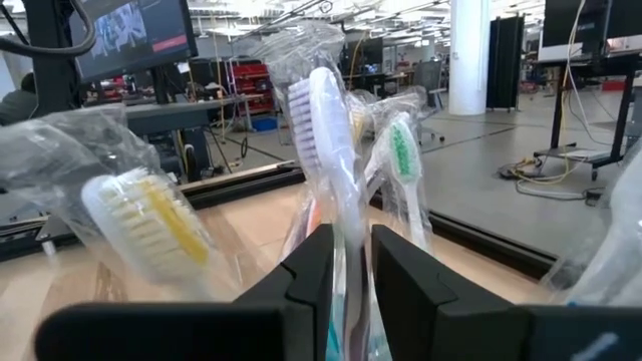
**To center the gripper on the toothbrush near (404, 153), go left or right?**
Right

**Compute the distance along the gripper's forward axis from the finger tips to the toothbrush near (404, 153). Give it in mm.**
Around 56 mm

